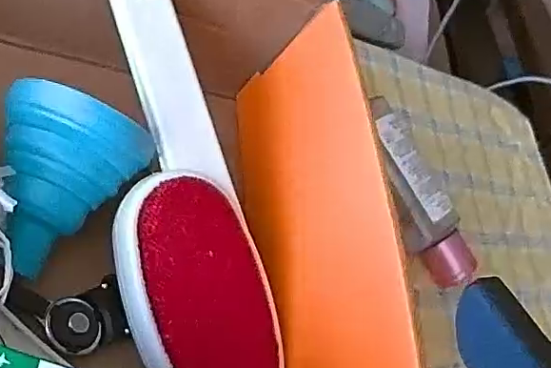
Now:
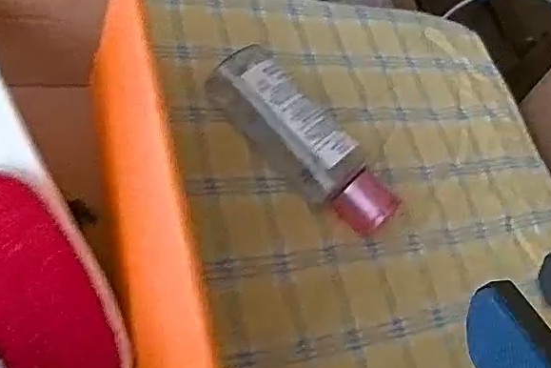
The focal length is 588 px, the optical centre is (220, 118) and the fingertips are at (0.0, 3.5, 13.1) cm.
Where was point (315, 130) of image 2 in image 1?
[425, 186]
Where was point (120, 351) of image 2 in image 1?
[279, 363]
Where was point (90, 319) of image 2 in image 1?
[260, 331]
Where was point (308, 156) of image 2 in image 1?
[417, 208]
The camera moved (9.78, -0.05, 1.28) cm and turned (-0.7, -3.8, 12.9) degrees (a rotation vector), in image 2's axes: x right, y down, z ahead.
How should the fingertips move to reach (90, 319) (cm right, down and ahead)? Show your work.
In image 1: (260, 331)
Lens distortion: significant, but it mostly cancels in the depth
Without the rotation = (260, 331) rotated by (0.7, 3.8, -12.9) degrees = (345, 306)
Shift in x = 345 - 90 = 255 px
Pixels from centre = 345 - 220 = 125 px
Depth = (focal length * move right - pixels from centre * move ahead) / shift = (588 * 9.78 - 125 * 1.28) / 255 = (5750.64 - 160) / 255 = 5590.64 / 255 = 21.9 cm
Right of the camera: about -5.1 cm
Down from the camera: about 8.0 cm
Offset = (right, down, depth) - fingertips = (-5.1, 8.0, 21.9) - (0.0, 3.5, 13.1) = (-5.1, 4.5, 8.8) cm
If I closed now, would that point be between the fingertips? no
